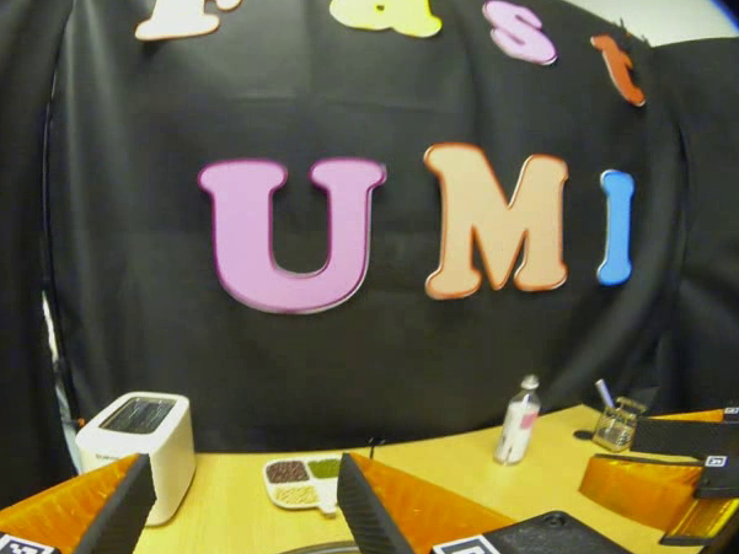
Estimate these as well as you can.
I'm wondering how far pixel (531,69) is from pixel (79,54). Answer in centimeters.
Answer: 95.4 cm
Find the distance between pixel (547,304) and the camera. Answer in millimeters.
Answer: 791 mm
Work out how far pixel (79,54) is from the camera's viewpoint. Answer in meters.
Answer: 0.505 m
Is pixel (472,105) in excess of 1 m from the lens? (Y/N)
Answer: N
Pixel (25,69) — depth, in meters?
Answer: 0.375 m
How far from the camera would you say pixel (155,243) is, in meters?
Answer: 0.614 m
